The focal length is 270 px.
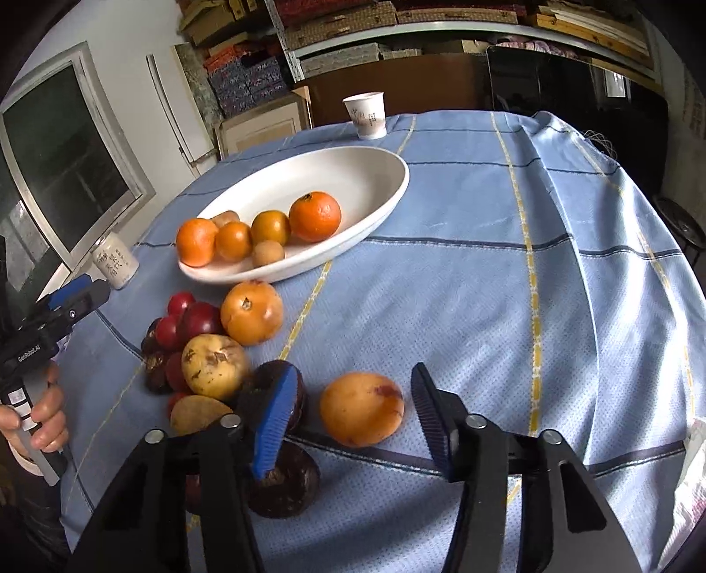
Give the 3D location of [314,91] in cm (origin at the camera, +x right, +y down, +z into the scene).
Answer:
(-20.1, -104.3, 105.2)

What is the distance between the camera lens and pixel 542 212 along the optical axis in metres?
0.197

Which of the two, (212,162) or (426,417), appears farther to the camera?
(212,162)

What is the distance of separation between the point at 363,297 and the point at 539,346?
0.404 ft

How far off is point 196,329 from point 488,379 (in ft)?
0.631

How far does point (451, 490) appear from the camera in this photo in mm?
97

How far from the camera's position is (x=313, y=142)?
19.90 inches

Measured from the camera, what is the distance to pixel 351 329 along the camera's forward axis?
0.583ft

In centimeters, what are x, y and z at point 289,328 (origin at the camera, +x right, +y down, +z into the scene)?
(-4.7, 2.0, 19.1)

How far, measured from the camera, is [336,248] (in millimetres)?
188

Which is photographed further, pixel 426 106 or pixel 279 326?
pixel 426 106

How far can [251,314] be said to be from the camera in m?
0.167

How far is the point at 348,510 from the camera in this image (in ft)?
0.342

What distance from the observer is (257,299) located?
0.171m

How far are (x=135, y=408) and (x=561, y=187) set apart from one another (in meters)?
0.490

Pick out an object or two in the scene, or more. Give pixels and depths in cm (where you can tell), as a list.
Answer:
- small brown fruit [268, 252]: 20.2 cm
- drink can [116, 261]
- white plate [353, 176]: 30.9 cm
- orange-yellow fruit [361, 415]: 11.4 cm
- paper cup [366, 116]: 39.4 cm

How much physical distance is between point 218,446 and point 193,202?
0.562m
